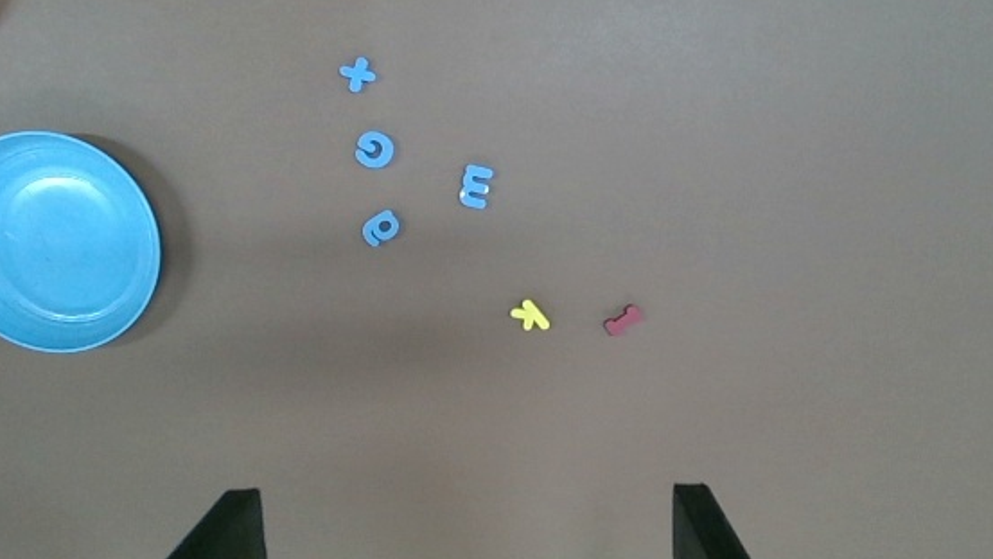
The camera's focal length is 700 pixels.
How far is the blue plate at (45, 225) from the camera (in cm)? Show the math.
Real size ≈ 19.6 cm
Edges: (47, 133), (47, 351)
Apparent size = 351 − 133 = 218 px
Depth = focal length × real size ÷ apparent size = 700 × 19.6 ÷ 218 = 62.9 cm
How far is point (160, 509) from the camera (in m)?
0.680
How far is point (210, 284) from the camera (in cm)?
63.8
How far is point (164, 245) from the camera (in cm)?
63.1
